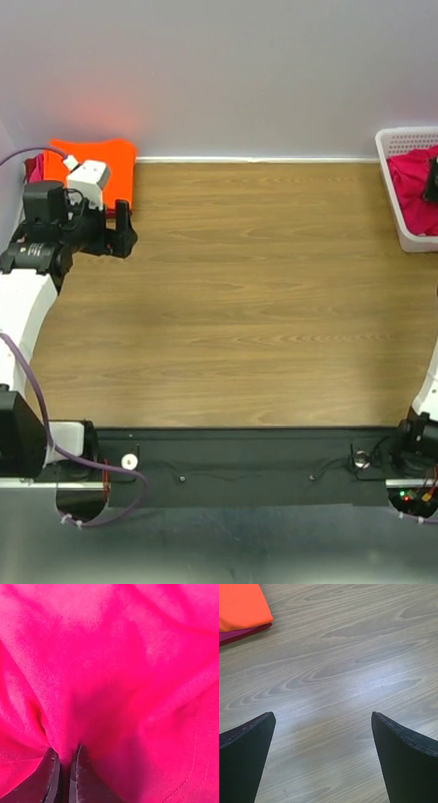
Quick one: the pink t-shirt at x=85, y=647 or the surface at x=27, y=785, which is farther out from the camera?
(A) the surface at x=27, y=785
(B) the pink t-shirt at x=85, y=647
(B)
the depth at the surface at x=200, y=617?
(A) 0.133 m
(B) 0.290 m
(A)
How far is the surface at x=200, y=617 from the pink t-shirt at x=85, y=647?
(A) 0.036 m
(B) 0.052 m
(B)
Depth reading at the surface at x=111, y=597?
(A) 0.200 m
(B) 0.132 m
(B)
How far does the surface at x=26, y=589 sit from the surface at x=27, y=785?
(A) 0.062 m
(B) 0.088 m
(B)
